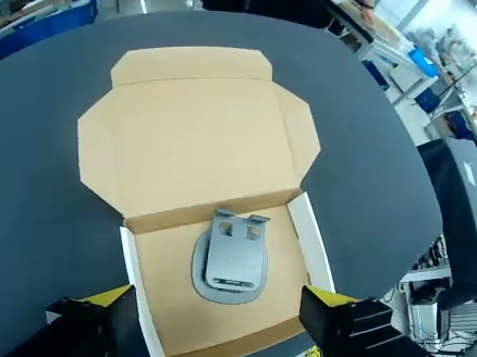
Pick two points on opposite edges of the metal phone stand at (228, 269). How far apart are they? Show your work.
Actual span: about 9.7 cm
Edge pixels: (224, 302), (237, 215)
Apparent span = sqrt((237 - 224)^2 + (302 - 215)^2) = 88 px
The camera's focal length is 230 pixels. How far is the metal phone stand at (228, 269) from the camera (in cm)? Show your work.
Depth = focal length * actual span / apparent span = 230 * 9.7 / 88 = 25.4 cm
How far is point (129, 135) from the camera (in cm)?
20.4
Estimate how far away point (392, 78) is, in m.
2.112
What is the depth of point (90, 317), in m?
0.070
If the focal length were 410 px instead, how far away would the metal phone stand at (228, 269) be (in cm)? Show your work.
Depth = focal length * actual span / apparent span = 410 * 9.7 / 88 = 45.2 cm
